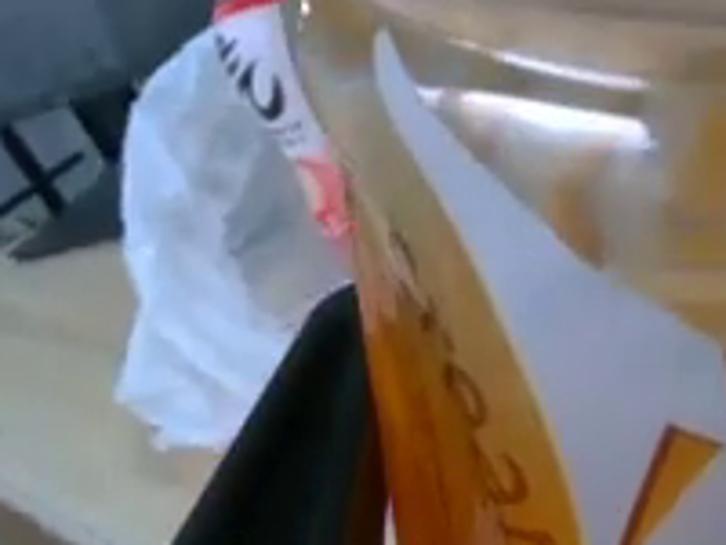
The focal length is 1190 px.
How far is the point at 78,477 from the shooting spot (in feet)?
2.15

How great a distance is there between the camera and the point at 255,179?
76.3 cm

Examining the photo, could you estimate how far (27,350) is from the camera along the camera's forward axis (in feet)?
2.95

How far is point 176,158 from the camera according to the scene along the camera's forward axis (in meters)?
0.71

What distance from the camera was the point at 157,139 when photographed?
2.331ft
